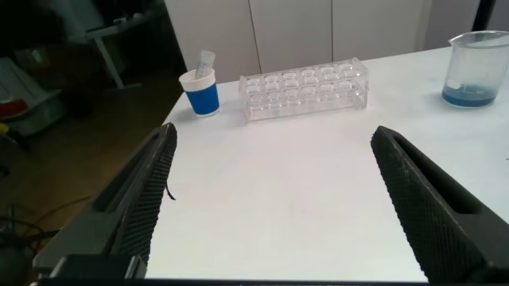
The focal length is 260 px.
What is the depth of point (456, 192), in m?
0.080
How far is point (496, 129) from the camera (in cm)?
37.3
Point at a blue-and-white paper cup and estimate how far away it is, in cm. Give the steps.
Location: (200, 88)
Endpoints: (187, 95), (217, 90)
Size in the image = √((217 - 187)² + (95 - 90)²) = 30 px
Actual size ≈ 6.4 cm
Depth = focal length · actual size / size in the image = 260 · 6.4 / 30 = 55.5 cm
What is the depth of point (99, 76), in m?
3.384
